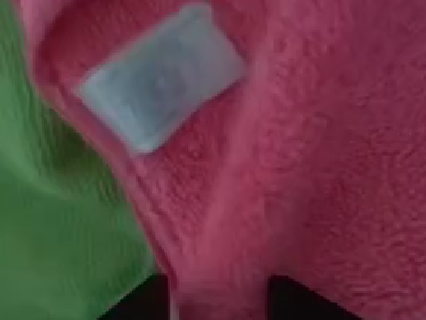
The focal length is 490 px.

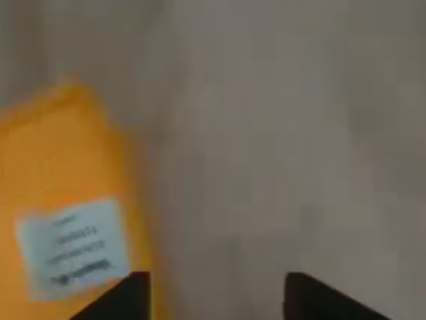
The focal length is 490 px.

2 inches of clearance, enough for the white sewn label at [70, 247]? Yes
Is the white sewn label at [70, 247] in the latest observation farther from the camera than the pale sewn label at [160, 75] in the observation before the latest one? Yes
